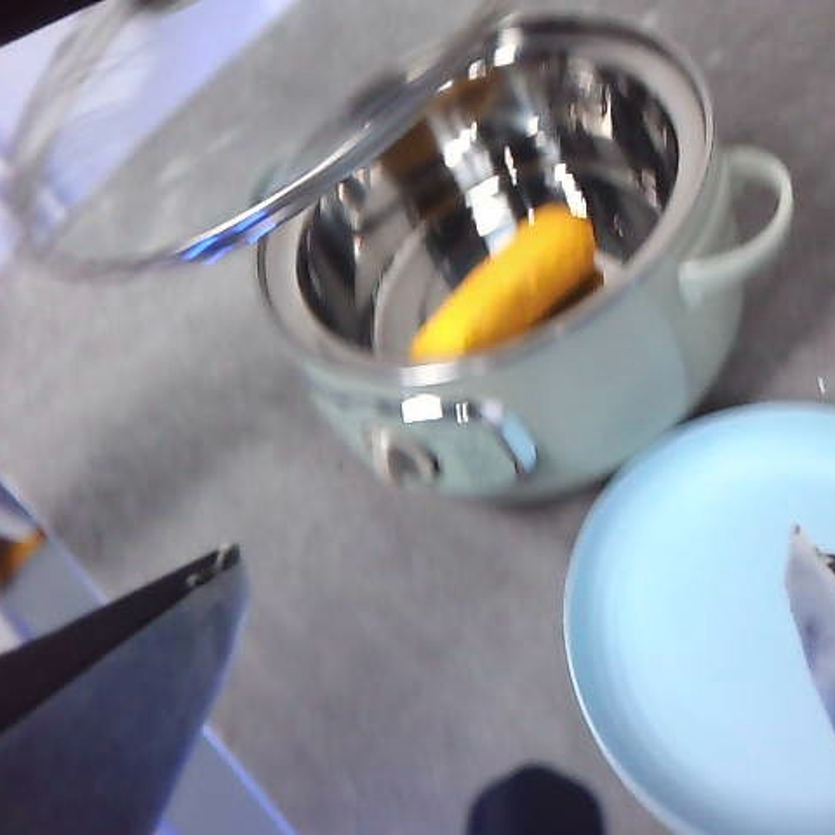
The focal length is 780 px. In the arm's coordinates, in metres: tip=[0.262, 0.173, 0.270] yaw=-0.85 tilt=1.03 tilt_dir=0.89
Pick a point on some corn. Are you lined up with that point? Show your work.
Corn: pixel (507, 280)
Where the gripper would land if lowered vertically: (675, 819)
Gap right in the picture: about -0.053 m
Gap up in the picture: about 0.246 m
Picture right, in the arm's axes = (cos(yaw), sin(yaw)) = (cos(-0.85), sin(-0.85)) = (0.660, -0.751)
Picture up, in the arm's axes = (-sin(yaw), cos(yaw)) = (0.751, 0.660)
Move = gap right * picture right + gap up * picture up = -0.053 * (0.660, -0.751) + 0.246 * (0.751, 0.660) = (0.150, 0.202) m
Goal = tip + move = (0.262, 0.173) + (0.150, 0.202) = (0.412, 0.375) m
Length of the move = sqrt(0.150^2 + 0.202^2) = 0.252 m
Lined up (within 0.02 m)? 0.252 >= 0.02, so no
